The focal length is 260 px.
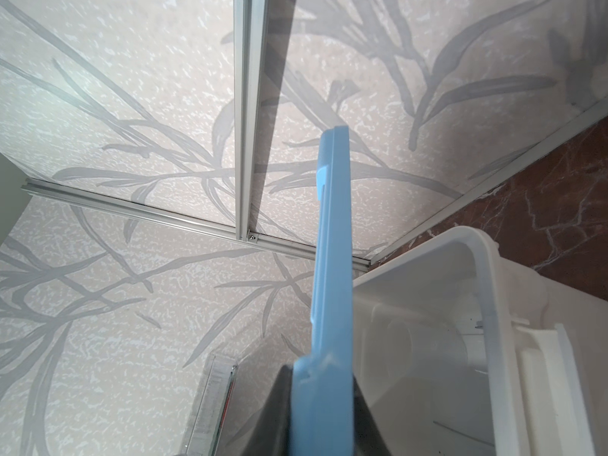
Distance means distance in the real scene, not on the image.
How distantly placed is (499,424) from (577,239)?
0.238 metres

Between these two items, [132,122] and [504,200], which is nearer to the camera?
[504,200]

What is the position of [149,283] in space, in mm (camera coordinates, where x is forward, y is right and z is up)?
(684, -401, -137)

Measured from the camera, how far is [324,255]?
0.081 meters

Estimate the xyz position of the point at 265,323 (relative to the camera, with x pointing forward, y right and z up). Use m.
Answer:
(0.710, -0.104, -0.249)

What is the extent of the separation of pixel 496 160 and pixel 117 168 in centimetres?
74.4

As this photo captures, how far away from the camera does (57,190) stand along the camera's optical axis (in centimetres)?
69.4

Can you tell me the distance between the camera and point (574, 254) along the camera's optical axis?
0.856 ft

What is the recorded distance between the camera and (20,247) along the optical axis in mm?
652

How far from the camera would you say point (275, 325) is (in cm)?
71.4

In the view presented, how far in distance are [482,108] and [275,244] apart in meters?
0.584

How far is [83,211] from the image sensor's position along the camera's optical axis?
0.713 metres

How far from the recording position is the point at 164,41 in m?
0.330

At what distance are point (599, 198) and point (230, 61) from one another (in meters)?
0.440

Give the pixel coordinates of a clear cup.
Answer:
(410, 347)

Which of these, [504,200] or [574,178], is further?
[504,200]

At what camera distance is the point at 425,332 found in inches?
17.02

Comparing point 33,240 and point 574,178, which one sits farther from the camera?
point 33,240
